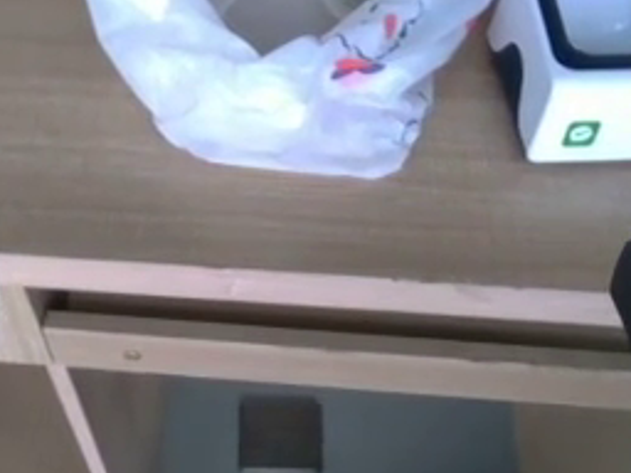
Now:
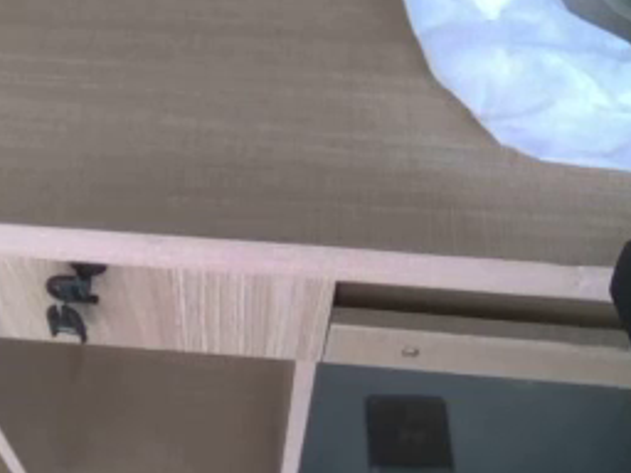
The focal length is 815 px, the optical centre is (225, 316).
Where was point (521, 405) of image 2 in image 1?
[395, 405]
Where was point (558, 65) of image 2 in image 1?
[195, 67]
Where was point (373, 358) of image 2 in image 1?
[102, 362]
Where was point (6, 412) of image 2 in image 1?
out of view
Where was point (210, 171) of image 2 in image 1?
out of view
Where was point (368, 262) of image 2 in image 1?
[21, 266]
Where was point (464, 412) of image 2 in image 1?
[335, 414]
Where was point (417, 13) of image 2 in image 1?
[101, 17]
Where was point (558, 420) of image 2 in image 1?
[431, 420]
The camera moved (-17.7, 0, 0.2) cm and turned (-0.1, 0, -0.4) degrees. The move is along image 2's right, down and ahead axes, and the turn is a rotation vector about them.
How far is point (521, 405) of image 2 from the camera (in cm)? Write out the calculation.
In image 1: (395, 405)
Lens distortion: small
Without the rotation = (395, 405) rotated by (0.1, 0, 0.4) degrees = (394, 405)
Disparity in x = 394 - 521 = -127 px
Pixels from centre = 394 - 225 = 169 px
Depth = (focal length * move right - pixels from centre * move ahead) / disparity = (815 * (-17.7) - 169 * 0.2) / (-127) = (-14425.5 - 33.8) / (-127) = -14459.3 / (-127) = 113.9 cm
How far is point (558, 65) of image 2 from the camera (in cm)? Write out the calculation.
In image 1: (195, 67)
Lens distortion: small
Without the rotation = (195, 67) rotated by (0.1, 0, 0.4) degrees = (197, 65)
Disparity in x = 197 - 558 = -361 px
Pixels from centre = 197 - 225 = -28 px
Depth = (focal length * move right - pixels from centre * move ahead) / disparity = (815 * (-17.7) - (-28) * 0.2) / (-361) = (-14425.5 - (-5.6)) / (-361) = -14419.9 / (-361) = 39.9 cm
